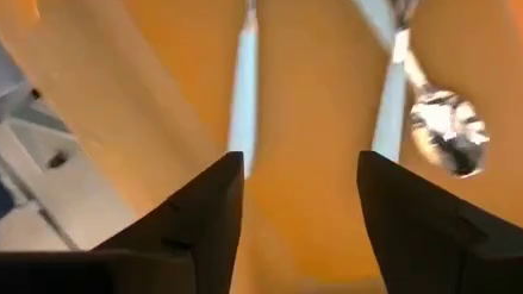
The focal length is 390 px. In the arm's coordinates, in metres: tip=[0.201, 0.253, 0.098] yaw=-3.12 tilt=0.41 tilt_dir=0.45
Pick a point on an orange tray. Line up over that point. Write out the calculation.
Orange tray: at (132, 49)
Where the gripper would land: (371, 54)
Offset right in the image ≈ -0.123 m
Offset up in the image ≈ -0.006 m
Image right, in the arm's axes = (cos(yaw), sin(yaw)) = (cos(-3.12), sin(-3.12)) = (-1.000, -0.022)
Image up, in the arm's axes = (-sin(yaw), cos(yaw)) = (0.022, -1.000)
Move = offset right × image right + offset up × image up = -0.123 × (-1.000, -0.022) + (-0.006) × (0.022, -1.000) = (0.123, 0.009) m
Goal = tip + move = (0.201, 0.253) + (0.123, 0.009) = (0.324, 0.262) m
Length of the move = √(0.123² + 0.009²) = 0.123 m
Lined up to begin with (within 0.02 m)? 0.123 ≥ 0.02, so no
